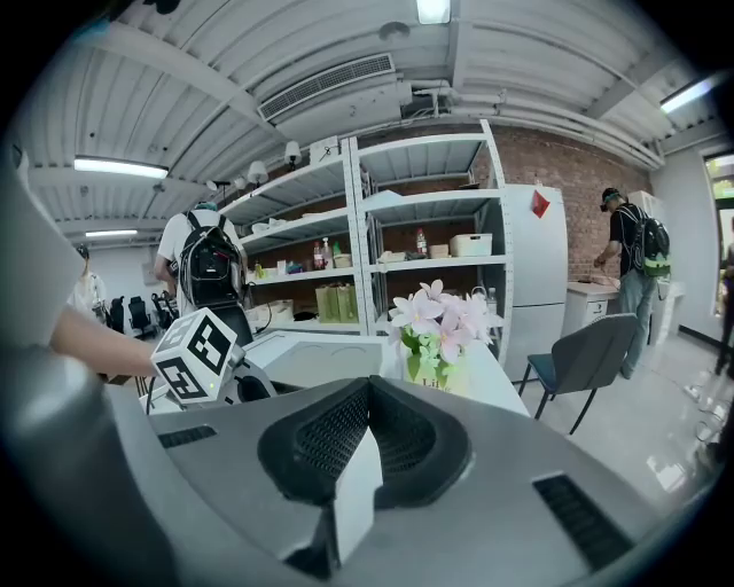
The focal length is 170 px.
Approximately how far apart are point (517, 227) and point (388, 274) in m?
1.202

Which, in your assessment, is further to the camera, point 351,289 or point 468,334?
point 351,289

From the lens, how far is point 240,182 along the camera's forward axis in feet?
4.877

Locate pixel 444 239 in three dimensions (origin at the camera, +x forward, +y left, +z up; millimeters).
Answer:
(1583, -752, 527)

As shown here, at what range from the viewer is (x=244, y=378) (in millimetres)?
204

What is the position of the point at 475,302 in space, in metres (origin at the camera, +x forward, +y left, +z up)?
(0.254, -0.173, -0.015)

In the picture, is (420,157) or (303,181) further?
(303,181)

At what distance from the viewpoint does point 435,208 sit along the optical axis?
1.208 meters

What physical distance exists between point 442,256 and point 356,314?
75.3 cm

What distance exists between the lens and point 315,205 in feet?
6.080

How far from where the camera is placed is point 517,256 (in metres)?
0.950

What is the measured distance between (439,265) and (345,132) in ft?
5.941

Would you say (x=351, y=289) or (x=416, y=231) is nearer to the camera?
(x=351, y=289)

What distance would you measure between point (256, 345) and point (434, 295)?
642 mm

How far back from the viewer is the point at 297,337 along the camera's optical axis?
64.5cm

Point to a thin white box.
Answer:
[357,487]

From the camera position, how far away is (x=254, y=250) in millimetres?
1965

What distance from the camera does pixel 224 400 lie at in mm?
159
